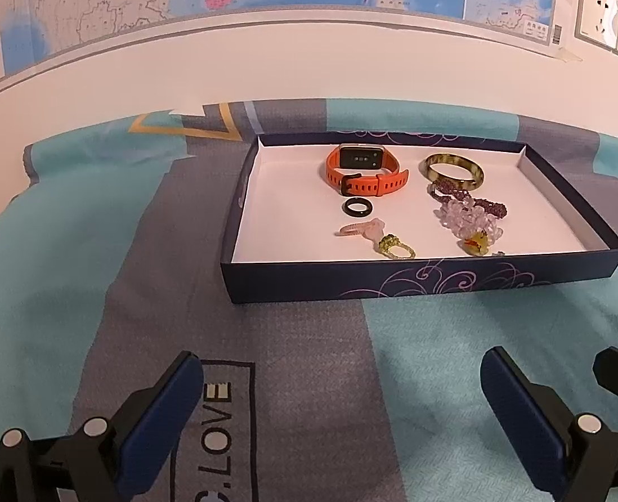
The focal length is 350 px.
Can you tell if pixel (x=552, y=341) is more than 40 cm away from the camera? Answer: Nope
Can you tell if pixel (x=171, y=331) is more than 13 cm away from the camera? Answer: Yep
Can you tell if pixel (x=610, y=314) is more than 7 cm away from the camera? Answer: Yep
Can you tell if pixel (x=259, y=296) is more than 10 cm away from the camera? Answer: Yep
